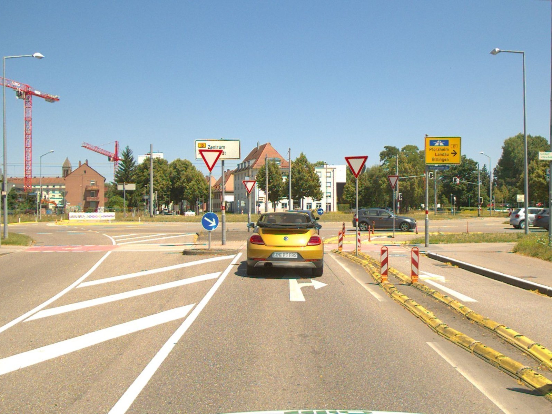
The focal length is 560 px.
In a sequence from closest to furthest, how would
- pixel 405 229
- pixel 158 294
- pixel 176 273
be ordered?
pixel 158 294
pixel 176 273
pixel 405 229

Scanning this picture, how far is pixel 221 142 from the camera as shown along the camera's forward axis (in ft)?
75.3

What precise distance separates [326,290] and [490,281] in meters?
4.17

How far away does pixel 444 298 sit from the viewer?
31.4ft

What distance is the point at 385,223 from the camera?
118ft

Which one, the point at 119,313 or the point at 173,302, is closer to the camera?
the point at 119,313

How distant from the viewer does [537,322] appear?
7620mm

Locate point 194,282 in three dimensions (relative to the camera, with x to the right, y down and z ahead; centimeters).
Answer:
(-171, 150, 1172)

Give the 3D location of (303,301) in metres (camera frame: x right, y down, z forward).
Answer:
(0.47, 1.51, 9.42)

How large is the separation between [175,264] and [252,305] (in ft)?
23.7

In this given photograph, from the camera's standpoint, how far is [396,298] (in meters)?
9.78

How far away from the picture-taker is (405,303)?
9179 mm

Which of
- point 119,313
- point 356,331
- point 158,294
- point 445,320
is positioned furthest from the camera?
point 158,294

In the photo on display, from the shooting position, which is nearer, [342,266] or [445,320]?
[445,320]

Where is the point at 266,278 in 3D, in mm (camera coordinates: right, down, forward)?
(-203, 1523, 12472)

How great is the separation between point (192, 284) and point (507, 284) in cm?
664

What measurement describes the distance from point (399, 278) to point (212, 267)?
4896mm

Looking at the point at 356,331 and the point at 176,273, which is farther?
the point at 176,273

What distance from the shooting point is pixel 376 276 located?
12.6 m

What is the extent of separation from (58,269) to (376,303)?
32.3 ft

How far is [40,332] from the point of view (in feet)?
24.3

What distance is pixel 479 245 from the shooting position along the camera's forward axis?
22250mm

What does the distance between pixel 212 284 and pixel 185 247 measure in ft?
35.8
